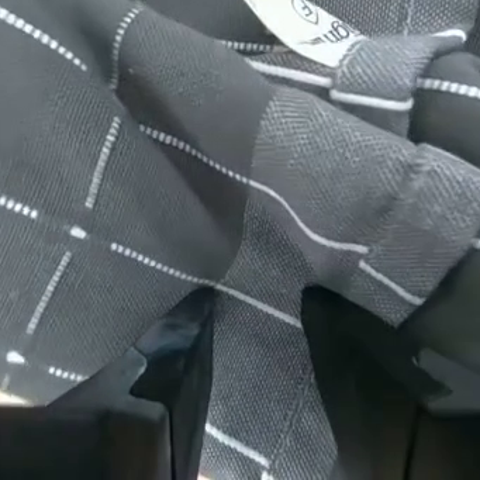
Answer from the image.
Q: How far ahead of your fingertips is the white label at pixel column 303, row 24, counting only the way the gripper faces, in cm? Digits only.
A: 1.5
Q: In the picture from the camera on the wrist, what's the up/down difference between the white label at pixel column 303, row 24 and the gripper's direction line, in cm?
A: 6.2 up
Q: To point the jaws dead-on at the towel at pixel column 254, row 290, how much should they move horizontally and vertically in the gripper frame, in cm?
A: 0.3 to the left and 0.4 up
